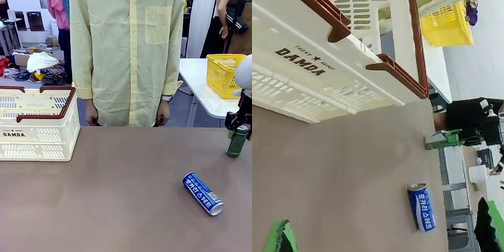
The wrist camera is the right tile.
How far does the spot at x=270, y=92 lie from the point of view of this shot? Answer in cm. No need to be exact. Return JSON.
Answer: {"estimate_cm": 40}
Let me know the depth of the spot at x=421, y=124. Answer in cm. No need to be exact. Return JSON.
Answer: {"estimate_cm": 113}
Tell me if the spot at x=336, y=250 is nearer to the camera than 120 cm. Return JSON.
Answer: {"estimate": true}
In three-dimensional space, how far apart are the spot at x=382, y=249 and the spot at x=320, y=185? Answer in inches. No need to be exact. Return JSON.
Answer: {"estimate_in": 10}
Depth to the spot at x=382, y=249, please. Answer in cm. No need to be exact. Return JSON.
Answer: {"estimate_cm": 70}
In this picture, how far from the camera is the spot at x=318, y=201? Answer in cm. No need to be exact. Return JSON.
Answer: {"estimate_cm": 53}
